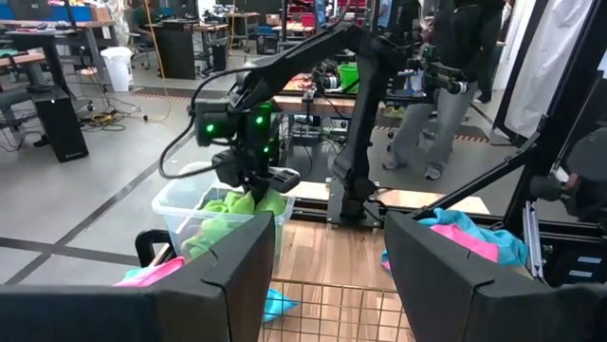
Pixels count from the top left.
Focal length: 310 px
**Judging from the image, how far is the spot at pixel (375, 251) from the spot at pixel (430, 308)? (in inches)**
24.4 in

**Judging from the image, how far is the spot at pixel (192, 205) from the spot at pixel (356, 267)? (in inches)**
13.9 in

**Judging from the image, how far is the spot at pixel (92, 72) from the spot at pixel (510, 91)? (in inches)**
228.6 in

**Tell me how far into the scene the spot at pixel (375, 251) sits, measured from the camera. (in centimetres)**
67.0 cm

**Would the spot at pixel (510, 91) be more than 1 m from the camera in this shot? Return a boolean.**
True

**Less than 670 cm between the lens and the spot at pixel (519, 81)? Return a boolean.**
True

